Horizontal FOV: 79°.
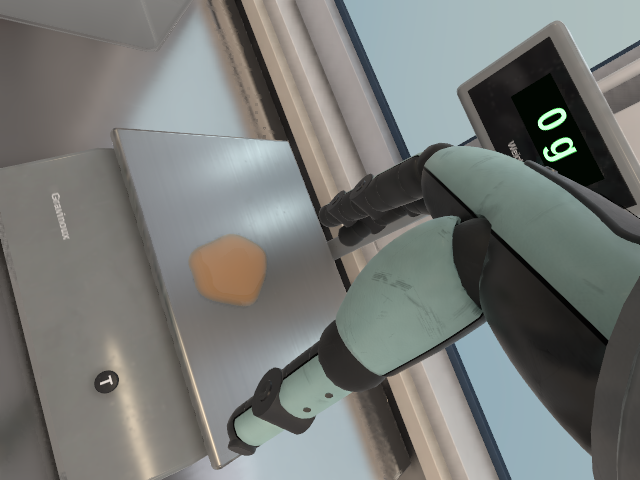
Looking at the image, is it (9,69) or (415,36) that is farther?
(415,36)

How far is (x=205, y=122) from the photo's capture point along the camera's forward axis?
58.0cm

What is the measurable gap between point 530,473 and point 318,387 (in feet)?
2.115

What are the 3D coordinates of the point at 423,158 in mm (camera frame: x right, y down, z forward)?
(32, -25, 119)

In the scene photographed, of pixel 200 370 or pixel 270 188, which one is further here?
pixel 270 188

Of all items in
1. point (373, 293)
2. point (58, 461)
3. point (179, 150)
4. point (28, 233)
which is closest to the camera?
point (373, 293)

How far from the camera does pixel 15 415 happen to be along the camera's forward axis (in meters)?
0.322

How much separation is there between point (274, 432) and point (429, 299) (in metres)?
0.065

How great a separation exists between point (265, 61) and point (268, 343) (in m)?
0.501

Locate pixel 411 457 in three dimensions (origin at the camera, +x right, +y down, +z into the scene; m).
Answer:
(0.146, 0.348, 0.618)

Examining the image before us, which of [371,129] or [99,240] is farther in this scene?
[371,129]

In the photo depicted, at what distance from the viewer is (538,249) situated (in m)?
0.062

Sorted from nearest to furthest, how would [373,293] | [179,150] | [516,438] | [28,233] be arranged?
1. [373,293]
2. [28,233]
3. [179,150]
4. [516,438]

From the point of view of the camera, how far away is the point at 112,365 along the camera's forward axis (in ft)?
1.063

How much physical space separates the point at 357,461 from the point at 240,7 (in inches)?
31.93

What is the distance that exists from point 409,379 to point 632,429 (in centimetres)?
58.0

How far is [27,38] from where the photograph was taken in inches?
17.49

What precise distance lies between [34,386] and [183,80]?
1.455 ft

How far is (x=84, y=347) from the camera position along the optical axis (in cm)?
32.3

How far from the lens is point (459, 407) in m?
0.591

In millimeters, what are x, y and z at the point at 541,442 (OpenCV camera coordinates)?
(318, 291, 554)

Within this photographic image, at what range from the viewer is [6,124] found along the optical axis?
0.397 meters

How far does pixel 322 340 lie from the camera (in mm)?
97
